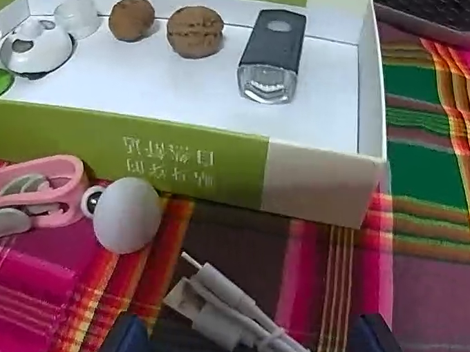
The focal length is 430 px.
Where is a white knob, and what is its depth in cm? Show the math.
Pixel: (128, 215)
Endpoints: (110, 251), (144, 180)
Span in the image = sqrt((144 - 110)^2 + (251 - 180)^2) = 79 px
Real span: about 2.5 cm
Distance = focal length * real span / span in the image = 430 * 2.5 / 79 = 13.6 cm
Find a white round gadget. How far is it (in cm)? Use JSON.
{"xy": [39, 47], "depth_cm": 20.1}
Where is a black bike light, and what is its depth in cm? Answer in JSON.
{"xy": [271, 54], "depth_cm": 18.7}
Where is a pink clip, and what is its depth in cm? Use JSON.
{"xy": [7, 200], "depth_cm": 13.4}
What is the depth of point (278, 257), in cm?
14.6
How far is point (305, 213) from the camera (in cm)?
15.1
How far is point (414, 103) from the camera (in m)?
0.210
